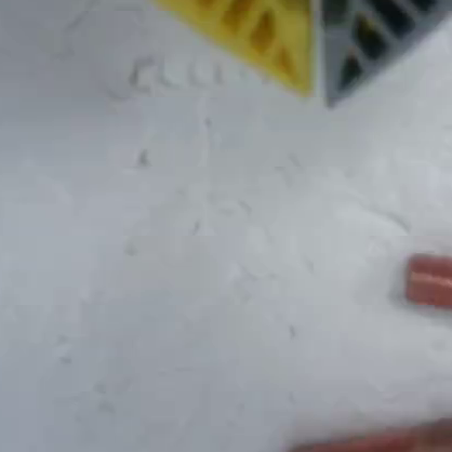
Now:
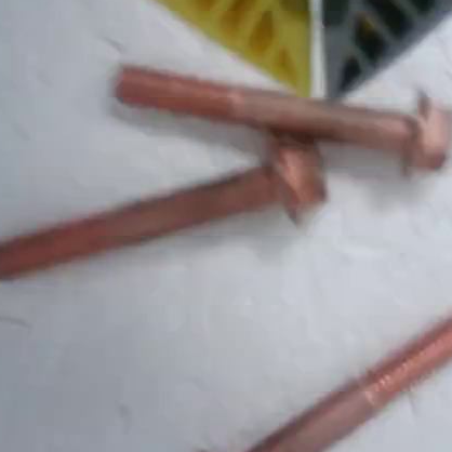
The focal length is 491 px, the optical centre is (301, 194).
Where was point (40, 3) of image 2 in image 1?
out of view
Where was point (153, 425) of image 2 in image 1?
out of view
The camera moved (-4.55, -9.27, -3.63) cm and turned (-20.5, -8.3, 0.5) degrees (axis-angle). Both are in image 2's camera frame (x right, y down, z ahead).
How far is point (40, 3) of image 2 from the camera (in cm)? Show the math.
Match in image 1: out of view, so can't triangulate
Estimated depth ≈ 25.1 cm
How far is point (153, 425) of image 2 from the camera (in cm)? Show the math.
Match in image 1: out of view, so can't triangulate
Estimated depth ≈ 22.3 cm
